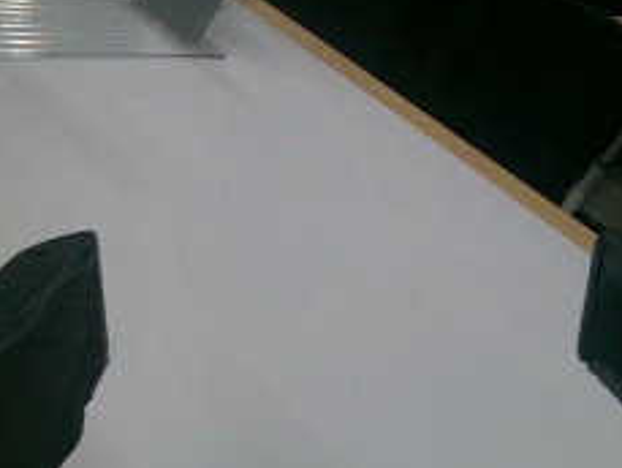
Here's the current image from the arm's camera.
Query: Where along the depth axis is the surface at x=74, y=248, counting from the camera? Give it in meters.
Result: 0.085 meters
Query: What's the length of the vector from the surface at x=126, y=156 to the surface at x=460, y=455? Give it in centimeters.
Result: 21.9 centimeters
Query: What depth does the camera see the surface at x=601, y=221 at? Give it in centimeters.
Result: 171.5 centimeters
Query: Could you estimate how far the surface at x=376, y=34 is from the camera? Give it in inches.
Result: 63.3 inches
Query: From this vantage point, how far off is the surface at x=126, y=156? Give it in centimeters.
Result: 31.4 centimeters
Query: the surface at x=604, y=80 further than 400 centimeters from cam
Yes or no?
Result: no
